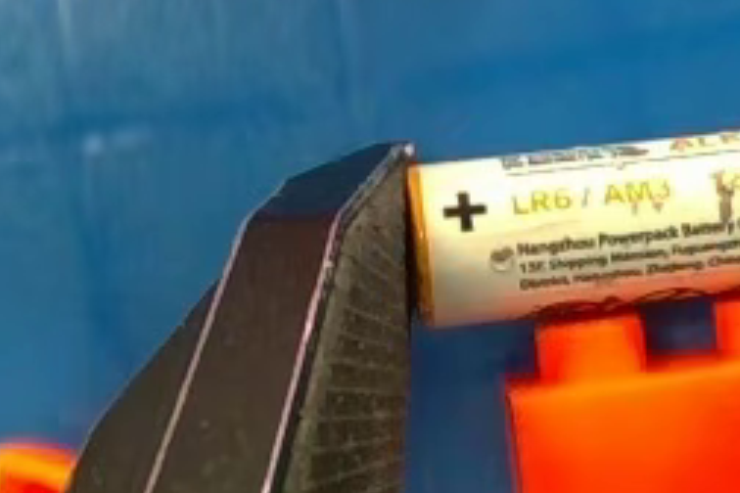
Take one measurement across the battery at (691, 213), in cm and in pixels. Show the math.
Physical size ≈ 1.4 cm
Edges: (683, 138), (700, 293)
Size in pixels = √((700 - 683)² + (293 - 138)²) = 156 px
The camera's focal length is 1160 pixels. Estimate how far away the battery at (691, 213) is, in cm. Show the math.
Depth = focal length · physical size / size in pixels = 1160 · 1.4 / 156 = 10.4 cm
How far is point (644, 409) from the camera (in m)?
0.099
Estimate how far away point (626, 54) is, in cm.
11.8
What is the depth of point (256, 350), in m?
0.071
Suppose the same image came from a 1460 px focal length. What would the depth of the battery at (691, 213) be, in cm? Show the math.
Depth = focal length · physical size / size in pixels = 1460 · 1.4 / 156 = 13.1 cm
